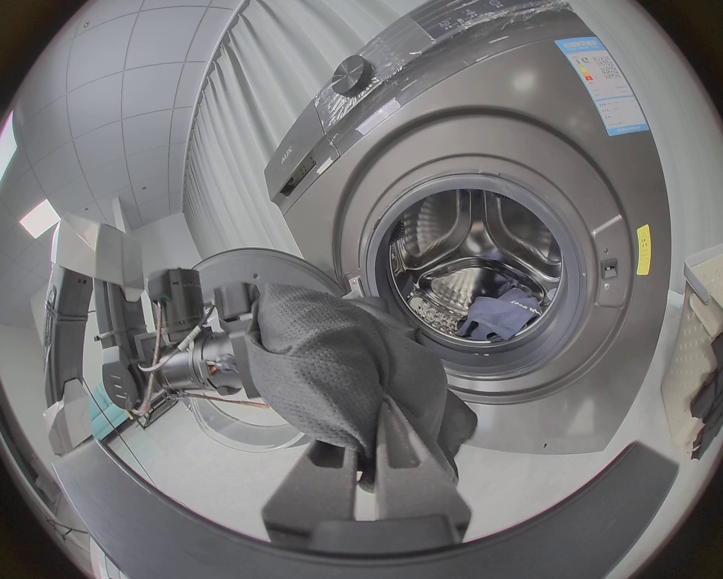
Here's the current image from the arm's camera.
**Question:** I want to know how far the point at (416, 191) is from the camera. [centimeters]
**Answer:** 22.3 centimeters

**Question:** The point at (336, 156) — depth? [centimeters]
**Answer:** 25.3 centimeters

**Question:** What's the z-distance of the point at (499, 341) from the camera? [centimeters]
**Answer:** 31.2 centimeters

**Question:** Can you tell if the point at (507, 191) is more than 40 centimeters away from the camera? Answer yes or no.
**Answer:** no

